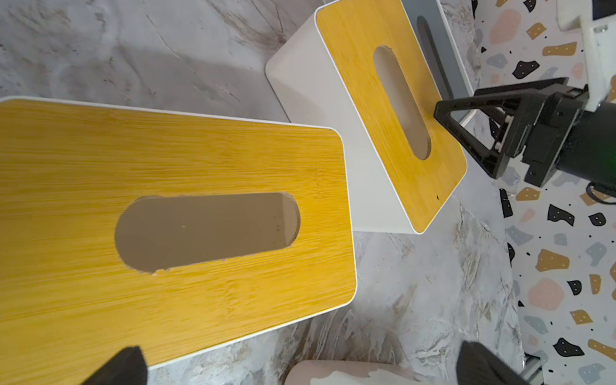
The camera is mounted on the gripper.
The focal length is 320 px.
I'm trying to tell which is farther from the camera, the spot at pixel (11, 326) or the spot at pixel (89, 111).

the spot at pixel (89, 111)

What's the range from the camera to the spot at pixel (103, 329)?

15 centimeters

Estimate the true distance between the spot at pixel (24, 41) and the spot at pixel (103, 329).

20 centimeters

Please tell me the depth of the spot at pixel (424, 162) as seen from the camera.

31 centimeters

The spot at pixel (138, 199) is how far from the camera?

16 centimeters

